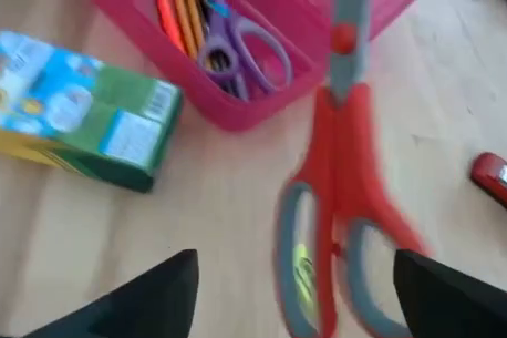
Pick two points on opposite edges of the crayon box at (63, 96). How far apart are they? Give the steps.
Physical size ~ 7.4 cm
Edges: (42, 162), (77, 53)
Size in the image = sqrt((77 - 42)**2 + (162 - 53)**2) = 114 px
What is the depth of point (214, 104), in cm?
25.0
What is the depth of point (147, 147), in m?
0.215
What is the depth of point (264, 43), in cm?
30.7
